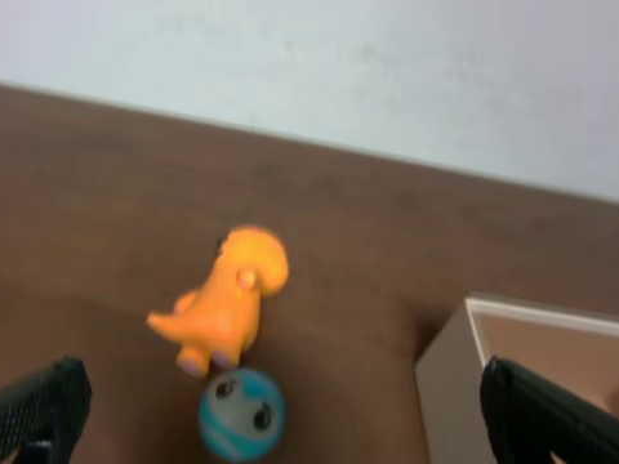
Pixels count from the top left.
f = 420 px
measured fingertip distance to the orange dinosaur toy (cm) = 22.2
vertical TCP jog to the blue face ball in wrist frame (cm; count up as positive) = -14.5
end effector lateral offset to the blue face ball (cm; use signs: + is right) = -2.4
